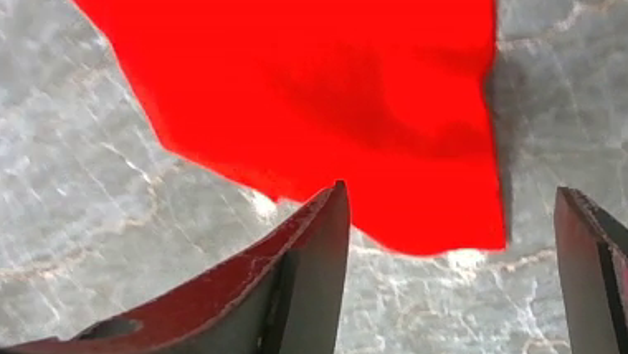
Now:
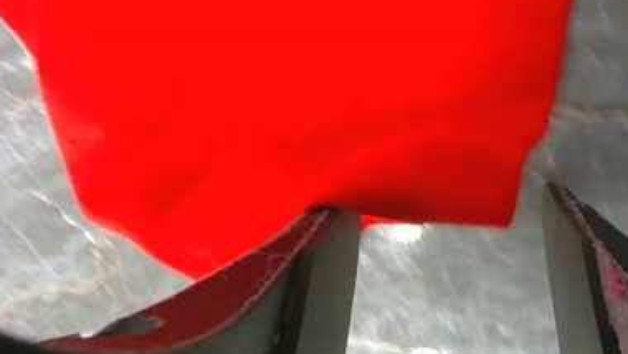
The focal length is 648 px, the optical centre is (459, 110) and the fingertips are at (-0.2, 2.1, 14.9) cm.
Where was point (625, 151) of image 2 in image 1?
[533, 71]
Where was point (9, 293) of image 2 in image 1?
[88, 230]
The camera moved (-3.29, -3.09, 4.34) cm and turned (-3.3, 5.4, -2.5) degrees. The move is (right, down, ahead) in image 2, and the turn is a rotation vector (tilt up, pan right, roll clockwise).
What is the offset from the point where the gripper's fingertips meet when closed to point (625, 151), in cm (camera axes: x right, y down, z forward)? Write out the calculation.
Match in image 1: (533, 71)
Lens distortion: small
Corrected for the turn = (533, 71) rotated by (3.3, -5.4, 2.5) degrees = (474, 36)
Shift in x = 474 - 625 = -151 px
Pixels from centre = 474 - 459 = 15 px
Depth = (focal length * move right - pixels from centre * move ahead) / shift = (648 * (-3.29) - 15 * 4.34) / (-151) = (-2131.92 - 65.1) / (-151) = -2197.02 / (-151) = 14.5 cm
Right of the camera = (x - centre x) * depth / focal length = (625 - 459) * 14.5 / 648 = 3.7 cm
Down from the camera = (y - centre y) * depth / focal length = (151 - 110) * 14.5 / 648 = 0.9 cm
From the fingertips = (right, down, depth) - fingertips = (3.7, 0.9, 14.5) - (-0.2, 2.1, 14.9) = (3.9, -1.2, -0.4) cm
Between the fingers? maybe
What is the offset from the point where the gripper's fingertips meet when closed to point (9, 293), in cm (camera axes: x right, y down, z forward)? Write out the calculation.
Match in image 1: (88, 230)
Lens distortion: small
Corrected for the turn = (88, 230) rotated by (3.3, -5.4, 2.5) degrees = (1, 179)
Shift in y = 179 - 293 = -114 px
Pixels from centre = 179 - 110 = 69 px
Depth = (focal length * move down - pixels from centre * move ahead) / shift = (648 * (-3.09) - 69 * 4.34) / (-114) = (-2002.32 - 299.46) / (-114) = -2301.78 / (-114) = 20.2 cm
Right of the camera ≈ -14.2 cm
Down from the camera ≈ 5.8 cm
From the fingertips = (right, down, depth) - fingertips = (-14.2, 5.8, 20.2) - (-0.2, 2.1, 14.9) = (-14.0, 3.7, 5.3) cm
Between the fingers? no
